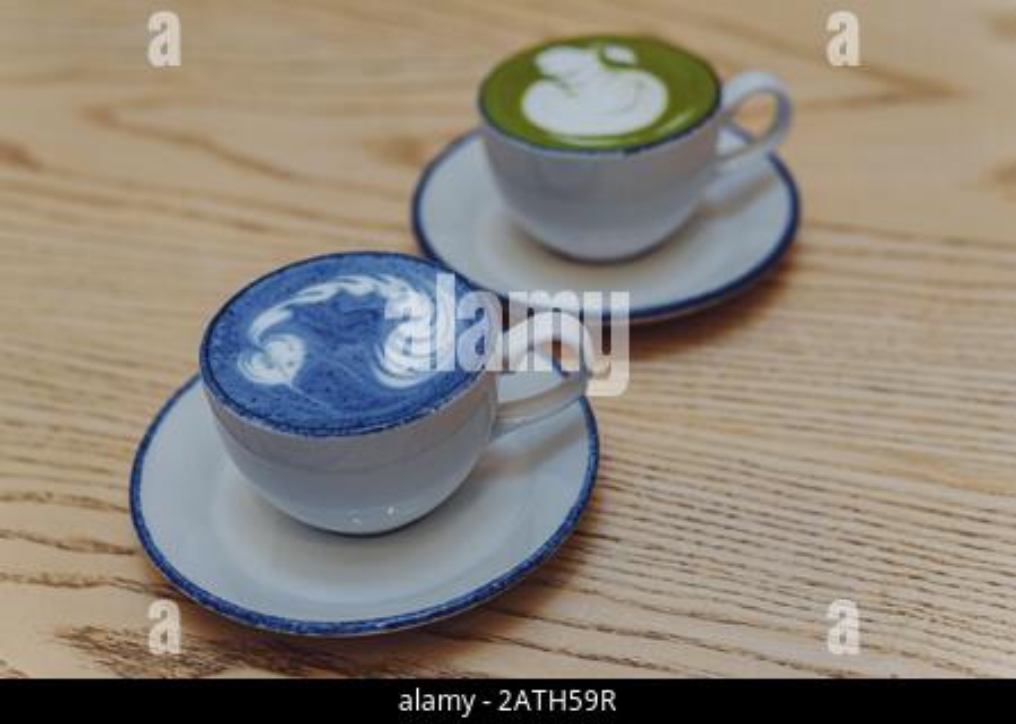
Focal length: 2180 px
1. Estimate the distance that separates the saucer at (354, 569) and the green matcha latte in cup at (616, 139).
A) 211 millimeters B) 83 millimeters C) 133 millimeters D) 335 millimeters
A
2. wondering how long the saucer at (354, 569) is
A) 307 millimeters B) 629 millimeters C) 149 millimeters
C
3. Grasp planning: width of the white ceramic cup with blue rim at (349, 421)?
A) 153 millimeters B) 256 millimeters C) 91 millimeters
C
4. Of the two, the white ceramic cup at (406, 449) and the green matcha latte in cup at (616, 139), which is closest to the camera?
A) the white ceramic cup B) the green matcha latte in cup
A
5. How much jaw opening does the green matcha latte in cup at (616, 139) require?
A) 175 millimeters B) 87 millimeters C) 44 millimeters D) 22 millimeters
B
